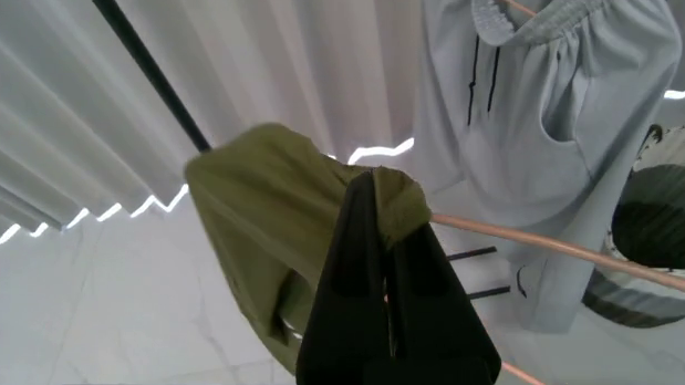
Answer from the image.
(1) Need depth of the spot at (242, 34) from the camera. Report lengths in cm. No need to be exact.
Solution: 106
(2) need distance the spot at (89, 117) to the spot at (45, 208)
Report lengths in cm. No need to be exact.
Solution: 58
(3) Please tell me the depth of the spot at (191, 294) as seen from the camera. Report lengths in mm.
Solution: 1309
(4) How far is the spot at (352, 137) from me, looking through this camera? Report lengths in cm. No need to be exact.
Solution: 146
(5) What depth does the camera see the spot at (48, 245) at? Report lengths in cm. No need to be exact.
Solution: 153
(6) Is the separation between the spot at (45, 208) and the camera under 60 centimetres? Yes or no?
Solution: no
